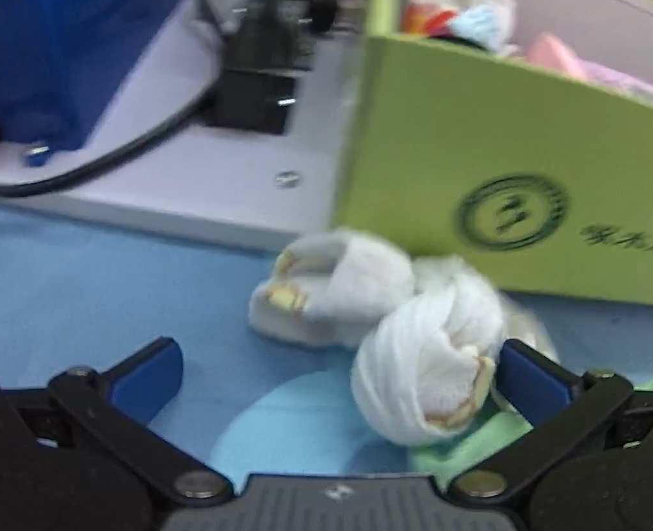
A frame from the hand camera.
Prompt: Of the two, the blue desk near (102,302) and the green cardboard box near (554,199), which one is farther back?
a. the green cardboard box b. the blue desk
Response: b

Prompt: Measure the straight-line distance from the blue desk near (102,302) to the spot at pixel (62,27).
a. 6 inches b. 4 inches c. 8 inches d. 11 inches
Response: b

Prompt: Kindly provide the distance between the green cardboard box near (554,199) and the spot at pixel (419,121).
a. 2 inches b. 8 inches c. 15 inches d. 4 inches
Response: a

Prompt: Which one is more in the foreground, the spot at pixel (198,82) or the spot at pixel (51,91)?
a. the spot at pixel (51,91) b. the spot at pixel (198,82)
Response: a

Prompt: In terms of distance from the camera, does the spot at pixel (423,210) exceed the spot at pixel (419,121)?
a. Yes b. No
Response: a

Prompt: Looking at this photo, is the spot at pixel (623,71) or the spot at pixel (20,168) farther from where the picture was taken?
a. the spot at pixel (623,71) b. the spot at pixel (20,168)
Response: a

Prompt: Could you estimate how far the spot at pixel (62,27) is from the camera?
a. 5 inches b. 3 inches
Response: a

